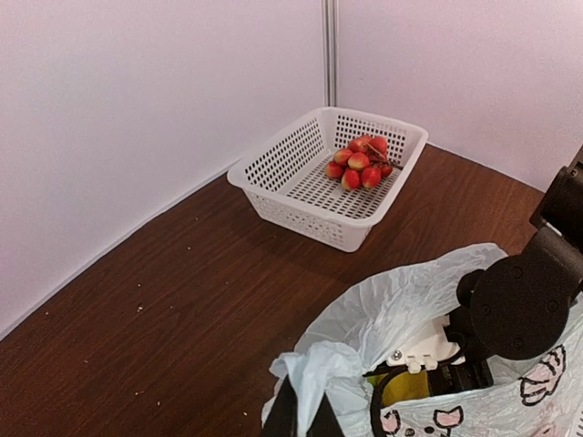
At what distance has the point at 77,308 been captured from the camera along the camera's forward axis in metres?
0.424

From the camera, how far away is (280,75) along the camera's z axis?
28.61 inches

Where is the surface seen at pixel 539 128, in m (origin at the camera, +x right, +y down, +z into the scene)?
(0.577, -0.237, 0.554)

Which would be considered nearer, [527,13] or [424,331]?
[424,331]

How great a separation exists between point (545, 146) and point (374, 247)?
53.4cm

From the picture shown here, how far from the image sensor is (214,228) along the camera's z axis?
55.0 cm

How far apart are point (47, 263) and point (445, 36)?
0.998 meters

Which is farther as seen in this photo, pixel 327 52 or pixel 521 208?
pixel 327 52

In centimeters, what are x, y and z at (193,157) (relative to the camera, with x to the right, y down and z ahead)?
(-23.3, -15.4, 63.8)

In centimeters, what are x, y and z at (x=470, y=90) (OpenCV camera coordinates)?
(42.5, -34.1, 63.0)

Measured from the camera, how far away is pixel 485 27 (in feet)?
1.669

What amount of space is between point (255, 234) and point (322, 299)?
0.575 ft

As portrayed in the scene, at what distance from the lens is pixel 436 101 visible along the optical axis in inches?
27.99

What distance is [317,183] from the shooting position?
2.038 ft

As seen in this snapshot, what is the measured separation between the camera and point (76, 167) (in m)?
0.436

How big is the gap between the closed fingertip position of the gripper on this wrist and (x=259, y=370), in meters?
0.295

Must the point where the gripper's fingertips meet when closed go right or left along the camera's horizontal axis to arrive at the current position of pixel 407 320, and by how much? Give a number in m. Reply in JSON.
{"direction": "right", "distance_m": 0.077}

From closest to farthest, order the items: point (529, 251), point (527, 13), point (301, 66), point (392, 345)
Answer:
point (529, 251) → point (392, 345) → point (527, 13) → point (301, 66)

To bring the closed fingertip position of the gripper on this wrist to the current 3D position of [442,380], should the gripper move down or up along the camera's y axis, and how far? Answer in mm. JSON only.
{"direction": "down", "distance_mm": 64}

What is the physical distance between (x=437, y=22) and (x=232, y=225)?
26.56 inches

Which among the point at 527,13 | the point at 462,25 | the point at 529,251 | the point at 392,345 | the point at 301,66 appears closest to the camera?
the point at 529,251

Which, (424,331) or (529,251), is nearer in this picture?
(529,251)

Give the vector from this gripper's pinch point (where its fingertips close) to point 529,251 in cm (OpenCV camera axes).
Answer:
(11.6, -4.1, 3.2)

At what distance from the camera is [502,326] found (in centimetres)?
13.3

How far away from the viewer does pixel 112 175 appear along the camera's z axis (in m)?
0.501

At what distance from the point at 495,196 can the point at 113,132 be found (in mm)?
779

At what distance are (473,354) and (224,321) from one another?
1.057 feet
